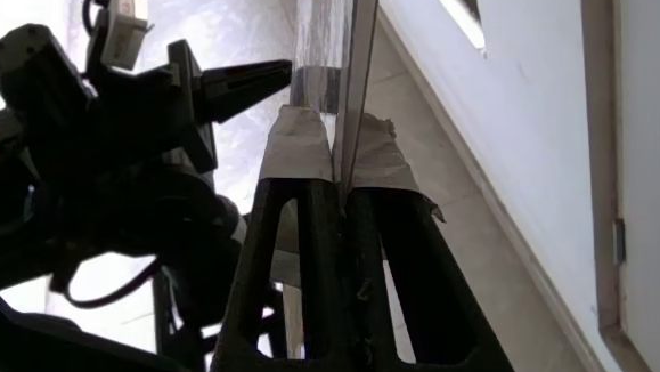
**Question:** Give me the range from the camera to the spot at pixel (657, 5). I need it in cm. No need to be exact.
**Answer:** 75 cm

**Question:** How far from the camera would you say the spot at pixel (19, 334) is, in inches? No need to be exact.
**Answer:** 11 in

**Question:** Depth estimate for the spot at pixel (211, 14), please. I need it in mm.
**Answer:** 2951 mm

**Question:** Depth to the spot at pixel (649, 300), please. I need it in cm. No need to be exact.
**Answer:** 109 cm

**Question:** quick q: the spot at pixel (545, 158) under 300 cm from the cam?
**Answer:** Yes

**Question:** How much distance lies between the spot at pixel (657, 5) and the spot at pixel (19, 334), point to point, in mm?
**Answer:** 693 mm

